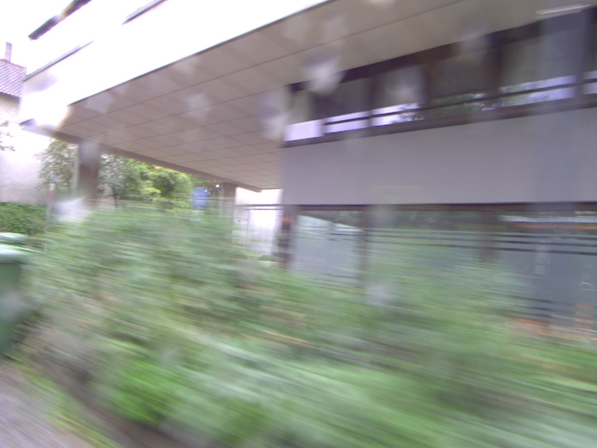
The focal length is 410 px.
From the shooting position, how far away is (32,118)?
15.7 metres

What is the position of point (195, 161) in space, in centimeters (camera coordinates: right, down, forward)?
(-539, -310, 2133)

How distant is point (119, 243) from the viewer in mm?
4144

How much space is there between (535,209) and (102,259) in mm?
6901

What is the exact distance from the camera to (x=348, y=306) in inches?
125

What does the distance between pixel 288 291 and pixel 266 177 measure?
21.3m

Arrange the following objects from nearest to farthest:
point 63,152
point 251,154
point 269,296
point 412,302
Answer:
point 412,302, point 269,296, point 251,154, point 63,152

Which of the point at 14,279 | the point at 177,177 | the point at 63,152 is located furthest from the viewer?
the point at 177,177

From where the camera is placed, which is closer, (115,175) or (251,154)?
(251,154)

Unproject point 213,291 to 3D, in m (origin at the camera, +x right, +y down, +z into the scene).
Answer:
(-0.77, 0.59, 3.67)

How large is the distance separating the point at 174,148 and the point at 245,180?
7.25m

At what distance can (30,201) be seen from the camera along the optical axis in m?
25.0

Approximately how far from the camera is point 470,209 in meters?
8.14

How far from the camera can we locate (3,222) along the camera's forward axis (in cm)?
2003

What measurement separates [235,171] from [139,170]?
32.5ft

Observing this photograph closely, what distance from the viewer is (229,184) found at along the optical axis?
25.7 m

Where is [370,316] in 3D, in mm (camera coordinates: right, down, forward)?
(651, 815, 3811)

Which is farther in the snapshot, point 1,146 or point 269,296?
point 1,146

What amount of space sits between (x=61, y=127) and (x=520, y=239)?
56.1ft

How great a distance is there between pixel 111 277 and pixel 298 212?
286 inches

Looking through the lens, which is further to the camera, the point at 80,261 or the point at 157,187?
the point at 157,187

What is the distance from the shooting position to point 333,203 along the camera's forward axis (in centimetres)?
977

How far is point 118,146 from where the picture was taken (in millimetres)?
19337
